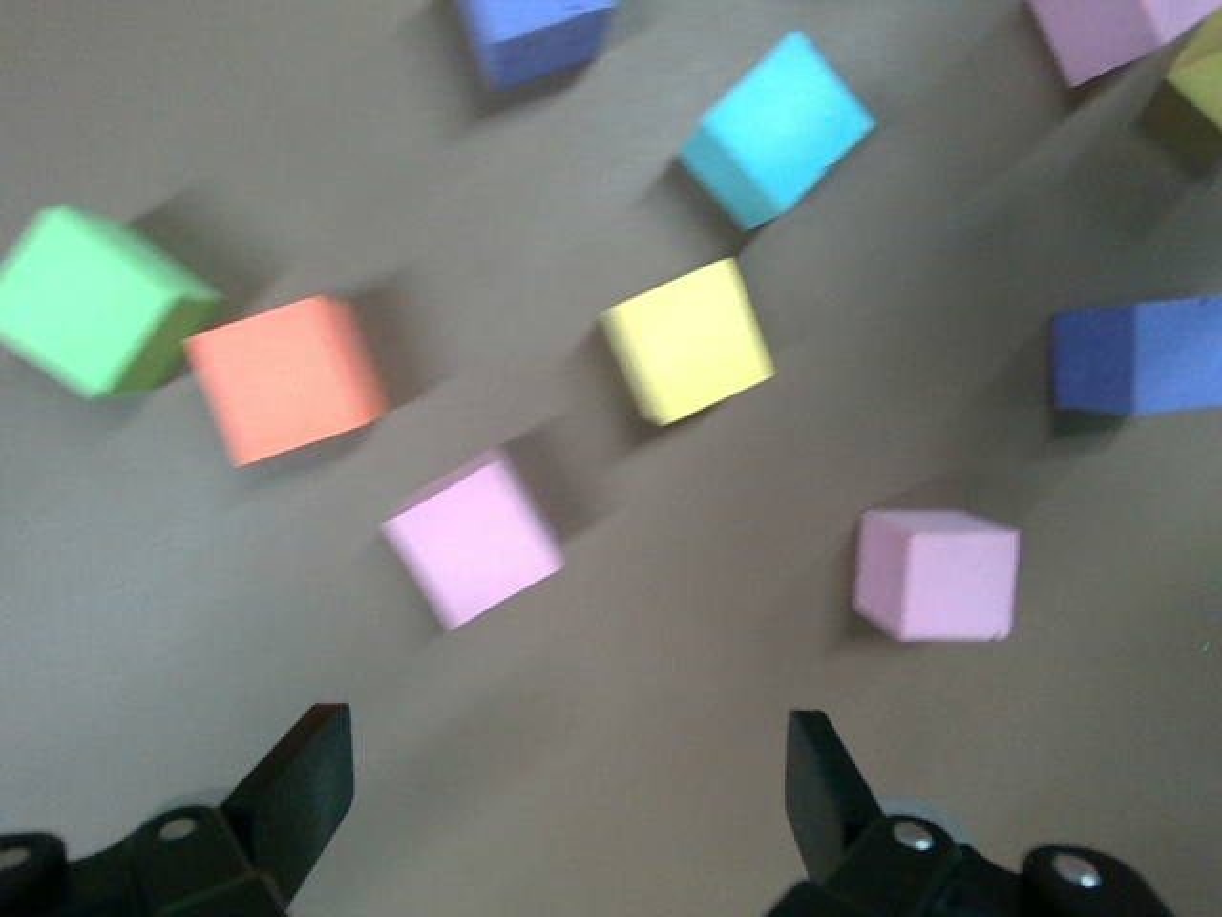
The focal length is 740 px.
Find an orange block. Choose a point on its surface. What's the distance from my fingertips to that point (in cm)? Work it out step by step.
Where the fingertips would meet: pixel (570, 746), depth: about 16.4 cm
Orange block: pixel (287, 377), depth: about 33.9 cm
Forward = object depth - fingertip depth = 33.9 - 16.4 = 17.5 cm
Right of the fingertips: about -14.1 cm
Down from the fingertips: about -10.3 cm
Total distance = sqrt(forward^2 + right^2 + down^2) = sqrt(17.5^2 + (-14.1)^2 + (-10.3)^2) = 24.7 cm
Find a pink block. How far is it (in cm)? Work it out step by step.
Pixel: (936, 568)
Edge pixels: (858, 575), (1016, 575)
Size in pixels = 1016 - 858 = 158 px
Real size: about 8.4 cm
Distance = focal length * real size / size in pixels = 740 * 8.4 / 158 = 39.3 cm
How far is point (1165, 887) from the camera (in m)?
0.513
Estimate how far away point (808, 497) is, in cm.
44.1
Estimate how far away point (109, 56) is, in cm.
36.3
